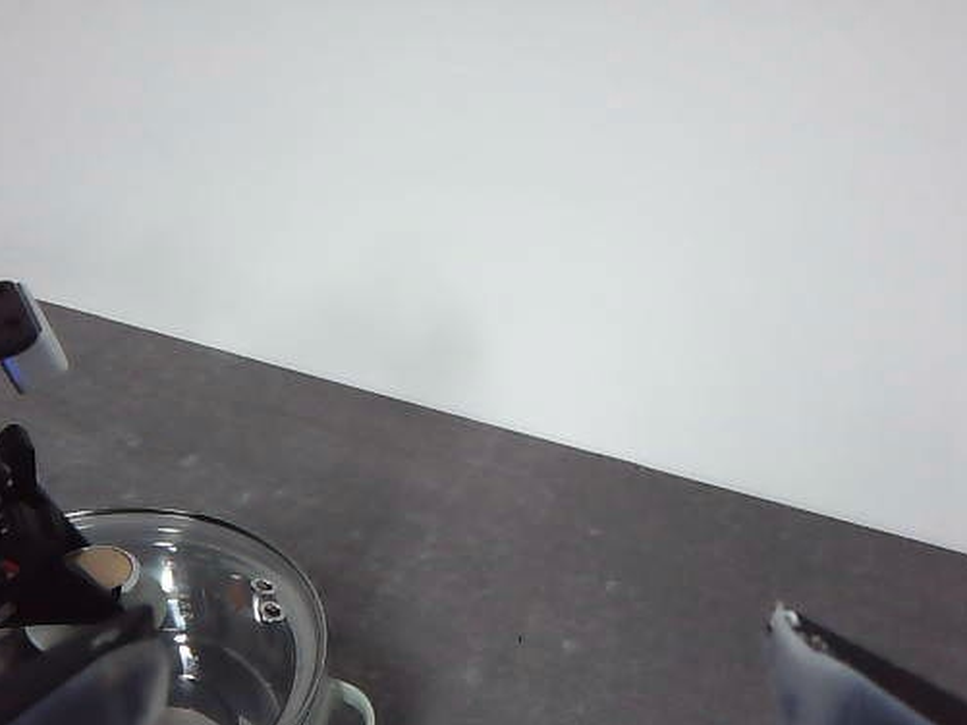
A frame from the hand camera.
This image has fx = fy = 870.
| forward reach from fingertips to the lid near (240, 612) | 35.4 centimeters. |
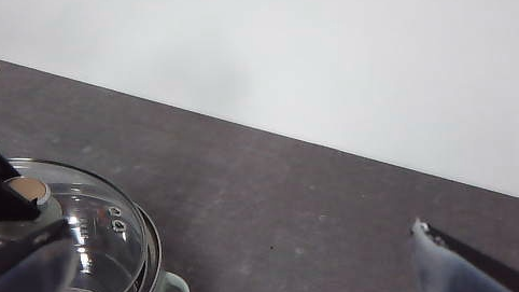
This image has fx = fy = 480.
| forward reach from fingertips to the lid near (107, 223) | 35.5 centimeters. |
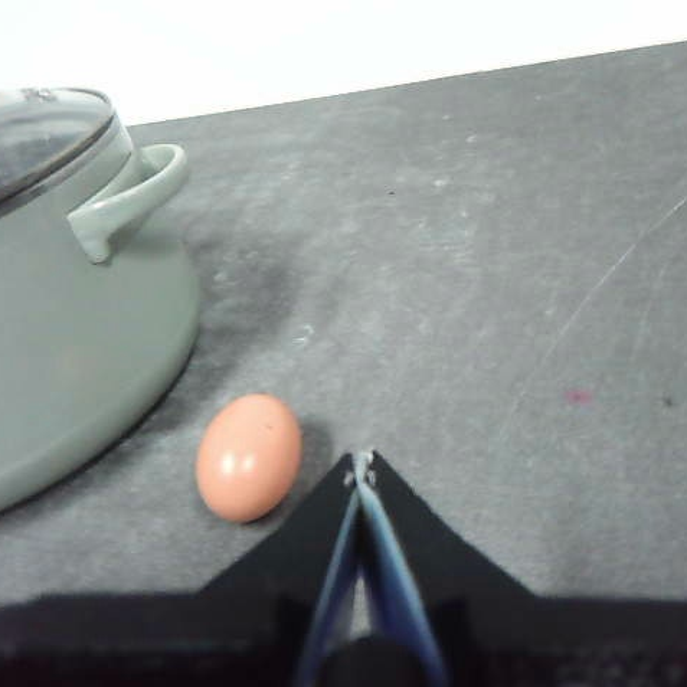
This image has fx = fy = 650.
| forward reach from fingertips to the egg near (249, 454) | 11.2 centimeters. |
